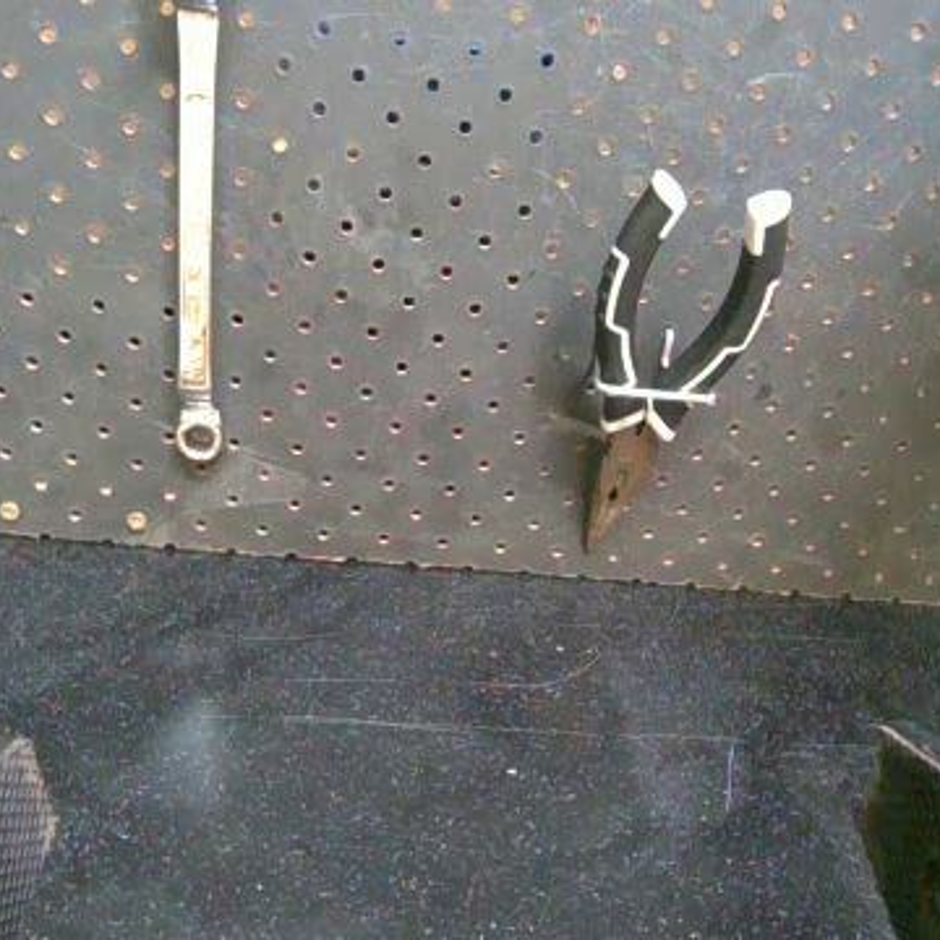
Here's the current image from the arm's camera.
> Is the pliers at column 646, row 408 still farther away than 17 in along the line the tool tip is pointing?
no
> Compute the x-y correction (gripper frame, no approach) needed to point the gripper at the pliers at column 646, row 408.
2.5 in right, 1.8 in down
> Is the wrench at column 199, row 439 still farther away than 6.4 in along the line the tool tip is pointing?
yes
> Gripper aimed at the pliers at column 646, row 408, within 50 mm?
no
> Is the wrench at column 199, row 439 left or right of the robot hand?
left
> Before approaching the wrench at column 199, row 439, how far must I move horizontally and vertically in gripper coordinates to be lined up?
4.4 in left, 2.7 in down
